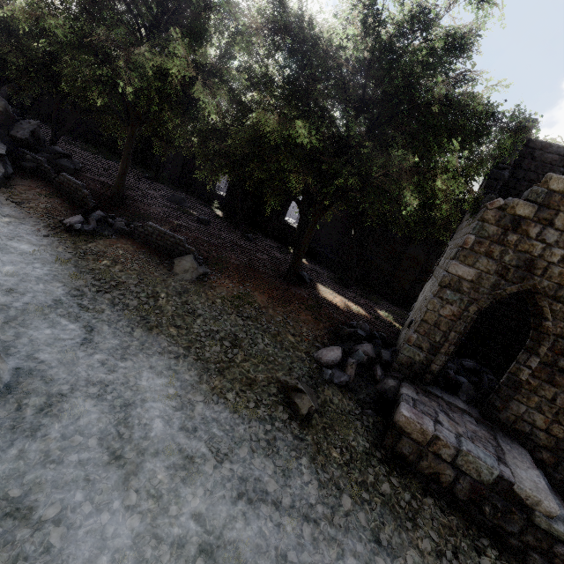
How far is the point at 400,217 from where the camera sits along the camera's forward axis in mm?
15695

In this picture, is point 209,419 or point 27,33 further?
point 27,33

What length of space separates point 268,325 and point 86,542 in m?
6.79

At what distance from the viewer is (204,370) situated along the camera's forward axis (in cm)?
756

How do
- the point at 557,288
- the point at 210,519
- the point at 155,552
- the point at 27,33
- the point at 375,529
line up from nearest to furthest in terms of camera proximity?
the point at 155,552 < the point at 210,519 < the point at 375,529 < the point at 557,288 < the point at 27,33

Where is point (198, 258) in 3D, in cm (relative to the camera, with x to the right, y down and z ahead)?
(-343, -96, 1162)

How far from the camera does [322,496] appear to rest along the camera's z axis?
5895 millimetres

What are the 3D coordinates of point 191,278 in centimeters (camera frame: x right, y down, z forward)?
(-347, -12, 1084)

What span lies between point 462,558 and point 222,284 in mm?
9951

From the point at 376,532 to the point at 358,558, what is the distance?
27.6 inches

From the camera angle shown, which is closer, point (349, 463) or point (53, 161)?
point (349, 463)

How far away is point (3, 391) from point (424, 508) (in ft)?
30.3

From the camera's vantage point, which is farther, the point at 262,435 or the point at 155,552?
the point at 262,435

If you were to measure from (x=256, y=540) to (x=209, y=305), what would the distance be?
6543 mm

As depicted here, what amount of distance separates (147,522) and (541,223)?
432 inches

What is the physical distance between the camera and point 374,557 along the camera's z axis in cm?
532

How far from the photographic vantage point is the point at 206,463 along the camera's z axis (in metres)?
5.64

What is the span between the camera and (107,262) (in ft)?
33.1

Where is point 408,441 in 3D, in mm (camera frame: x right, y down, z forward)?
(3197, 4043, 7129)

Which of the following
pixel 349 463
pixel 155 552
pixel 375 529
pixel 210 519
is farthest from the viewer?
pixel 349 463

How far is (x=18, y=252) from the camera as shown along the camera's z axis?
9078 mm

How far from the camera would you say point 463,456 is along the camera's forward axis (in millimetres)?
6602

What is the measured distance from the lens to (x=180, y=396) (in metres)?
6.70
